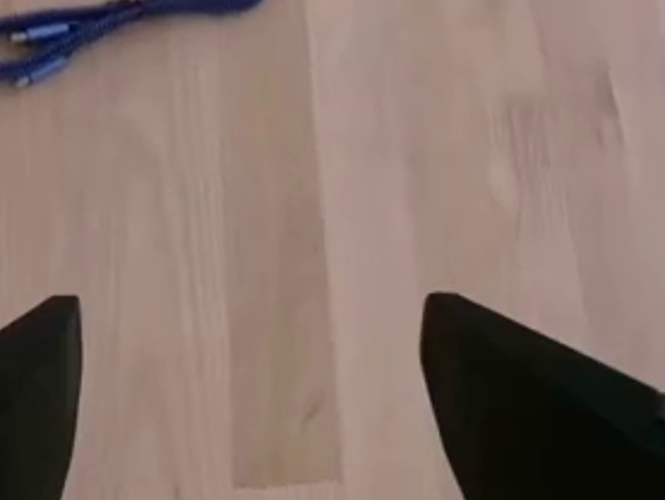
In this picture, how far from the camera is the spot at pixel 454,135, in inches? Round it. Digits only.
16
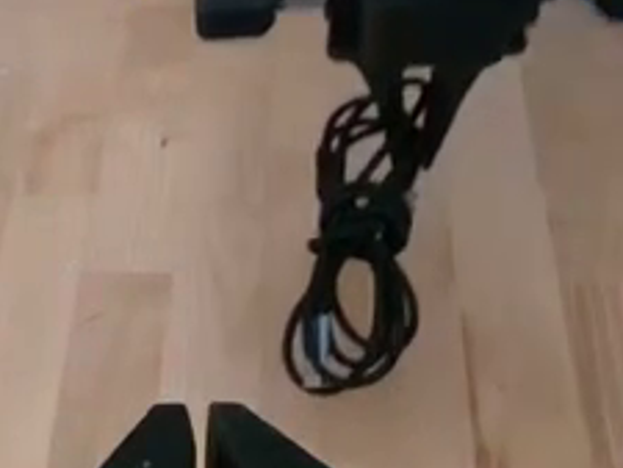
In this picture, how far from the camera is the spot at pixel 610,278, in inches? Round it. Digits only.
18
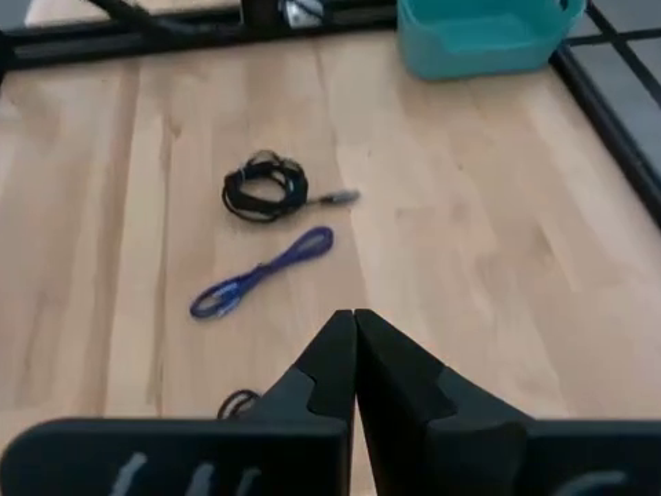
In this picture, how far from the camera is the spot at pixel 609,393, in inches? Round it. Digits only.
15
